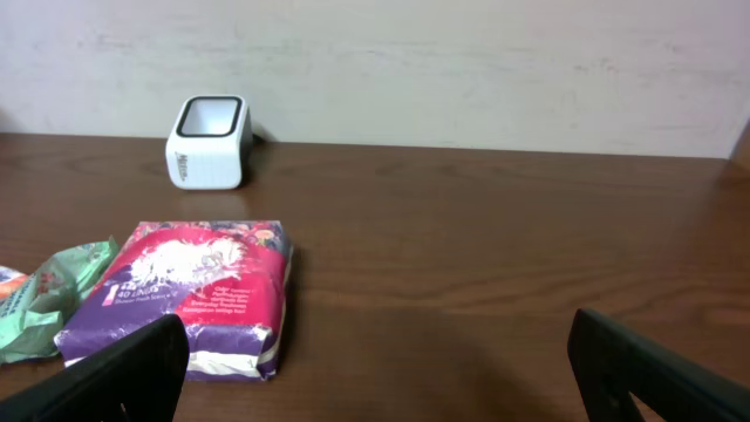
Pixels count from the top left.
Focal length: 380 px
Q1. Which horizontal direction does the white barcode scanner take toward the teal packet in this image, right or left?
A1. left

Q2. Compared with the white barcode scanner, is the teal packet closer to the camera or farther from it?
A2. closer

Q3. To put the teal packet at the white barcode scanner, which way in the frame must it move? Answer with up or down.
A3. up

